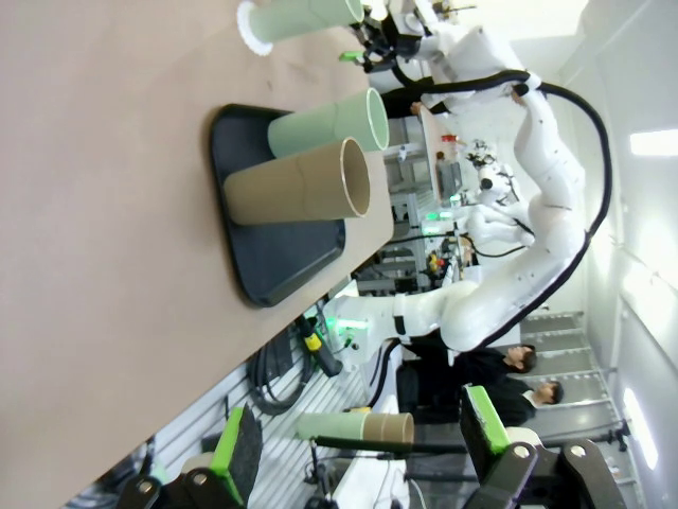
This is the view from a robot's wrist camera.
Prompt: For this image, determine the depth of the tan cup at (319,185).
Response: 14.8 in.

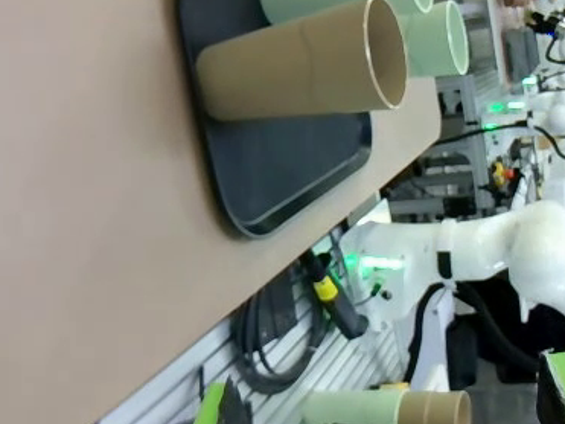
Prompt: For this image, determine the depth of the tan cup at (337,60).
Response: 14.7 in.

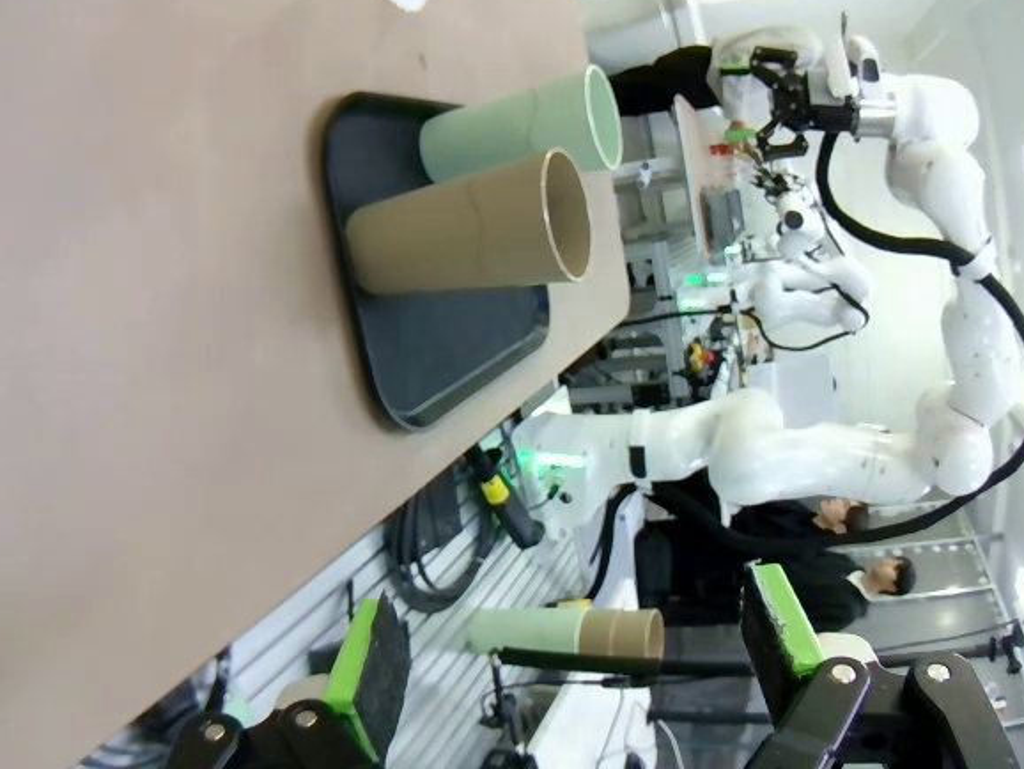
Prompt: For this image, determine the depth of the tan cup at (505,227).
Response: 14.8 in.

